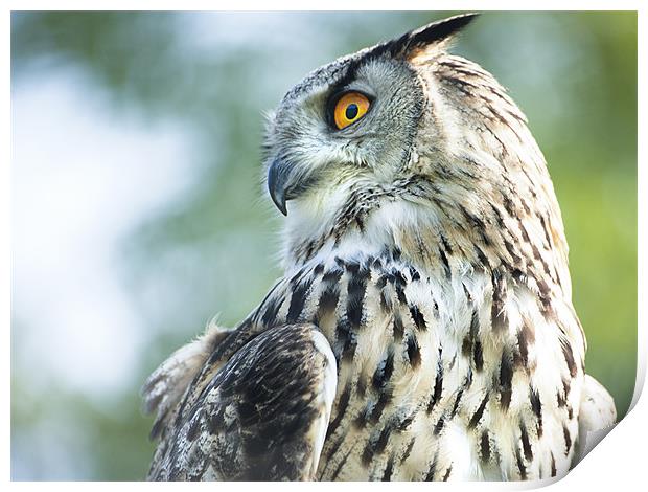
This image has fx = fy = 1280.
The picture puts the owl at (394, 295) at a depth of 746 millimetres.
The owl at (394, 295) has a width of 290 millimetres.
